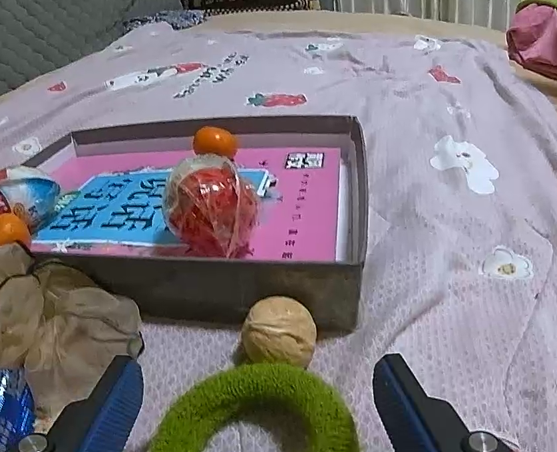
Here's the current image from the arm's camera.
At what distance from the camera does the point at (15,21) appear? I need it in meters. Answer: About 0.828 m from the camera.
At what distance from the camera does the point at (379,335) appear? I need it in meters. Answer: About 0.174 m from the camera.
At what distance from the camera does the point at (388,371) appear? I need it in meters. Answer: About 0.105 m from the camera.
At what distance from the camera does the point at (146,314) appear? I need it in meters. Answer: About 0.196 m from the camera.
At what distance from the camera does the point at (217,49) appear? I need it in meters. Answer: About 0.802 m from the camera.
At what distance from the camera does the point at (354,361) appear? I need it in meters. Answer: About 0.162 m from the camera.
